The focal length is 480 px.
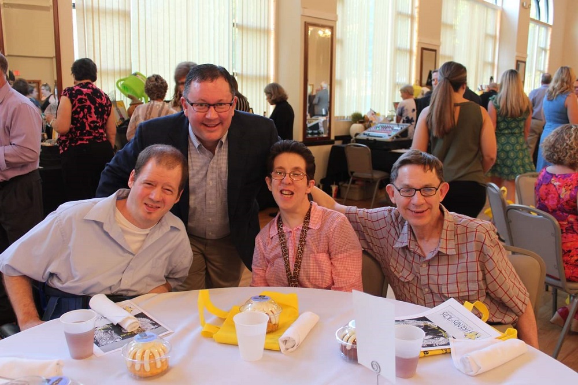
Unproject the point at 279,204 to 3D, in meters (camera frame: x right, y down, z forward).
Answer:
(-0.04, 0.05, 1.83)

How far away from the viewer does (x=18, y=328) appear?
5.00ft

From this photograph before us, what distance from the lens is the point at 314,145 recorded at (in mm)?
7102

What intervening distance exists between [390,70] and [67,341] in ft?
28.2

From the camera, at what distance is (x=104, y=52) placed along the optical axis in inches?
202

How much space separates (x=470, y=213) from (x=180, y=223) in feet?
6.73

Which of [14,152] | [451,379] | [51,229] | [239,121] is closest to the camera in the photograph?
[451,379]

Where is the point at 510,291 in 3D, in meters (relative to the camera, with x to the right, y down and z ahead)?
(0.77, 0.34, 1.65)

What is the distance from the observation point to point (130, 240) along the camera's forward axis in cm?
168

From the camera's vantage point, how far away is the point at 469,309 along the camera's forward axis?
1.43 m

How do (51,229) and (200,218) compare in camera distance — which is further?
(200,218)

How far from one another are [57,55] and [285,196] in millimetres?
3847

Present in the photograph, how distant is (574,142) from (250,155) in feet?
6.15

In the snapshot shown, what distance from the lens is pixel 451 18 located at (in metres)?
10.5

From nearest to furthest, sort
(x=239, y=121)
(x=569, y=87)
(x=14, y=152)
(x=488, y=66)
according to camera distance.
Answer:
(x=239, y=121) → (x=14, y=152) → (x=569, y=87) → (x=488, y=66)

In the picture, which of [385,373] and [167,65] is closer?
[385,373]

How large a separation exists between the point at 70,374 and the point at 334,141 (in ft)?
21.8

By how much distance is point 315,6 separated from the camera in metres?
6.66

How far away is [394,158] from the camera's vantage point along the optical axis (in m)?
6.40

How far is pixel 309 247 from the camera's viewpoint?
184 centimetres

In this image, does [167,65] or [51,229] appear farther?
[167,65]

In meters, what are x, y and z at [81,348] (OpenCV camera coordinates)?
(-0.51, 0.38, 1.17)

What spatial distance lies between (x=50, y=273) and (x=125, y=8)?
14.5 ft
